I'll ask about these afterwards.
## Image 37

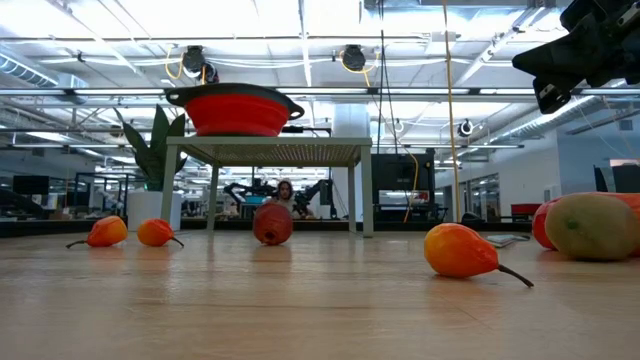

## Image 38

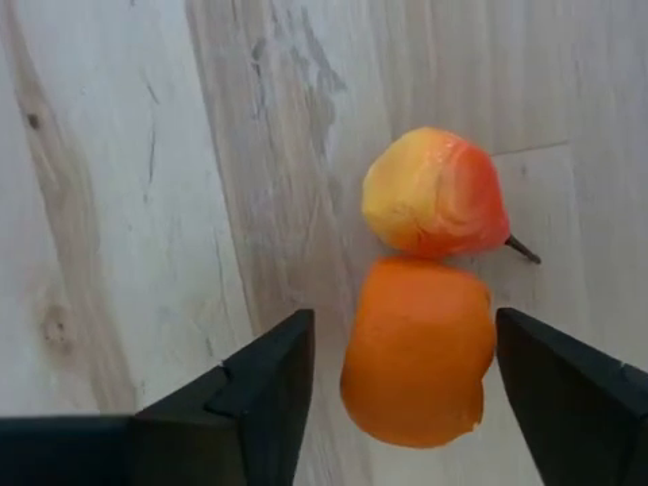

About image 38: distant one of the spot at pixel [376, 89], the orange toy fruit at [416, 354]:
The spot at pixel [376, 89]
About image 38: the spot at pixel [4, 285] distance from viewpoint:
13.2 cm
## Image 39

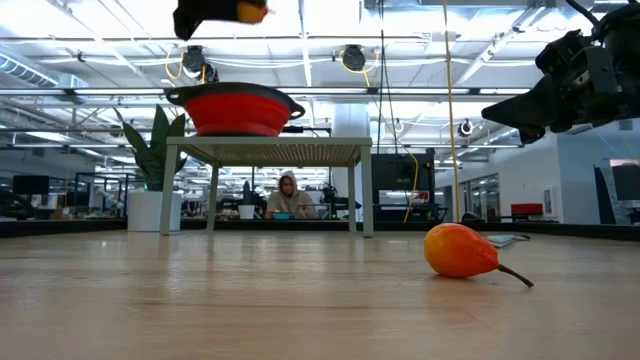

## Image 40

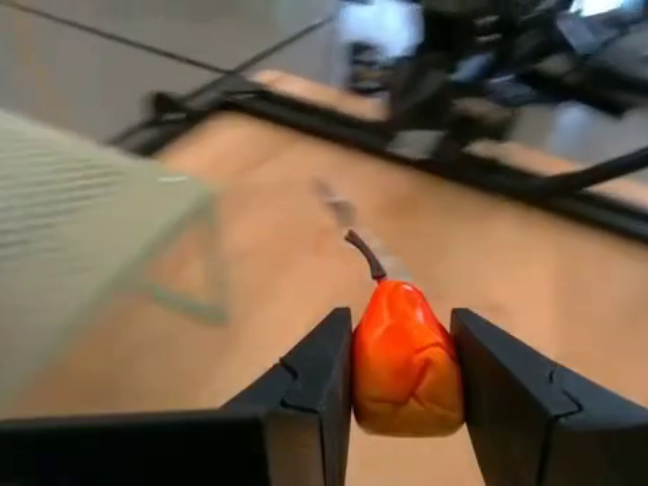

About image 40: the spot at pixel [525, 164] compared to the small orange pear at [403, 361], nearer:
The small orange pear at [403, 361]
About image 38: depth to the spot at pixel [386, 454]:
13.3 cm
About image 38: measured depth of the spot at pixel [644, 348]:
12.5 cm
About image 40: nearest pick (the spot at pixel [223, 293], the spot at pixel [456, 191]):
The spot at pixel [223, 293]
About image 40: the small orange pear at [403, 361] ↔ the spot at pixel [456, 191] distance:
56.9 cm
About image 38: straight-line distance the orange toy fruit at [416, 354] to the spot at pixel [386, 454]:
5.9 cm
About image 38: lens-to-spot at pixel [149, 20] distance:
12.1 cm
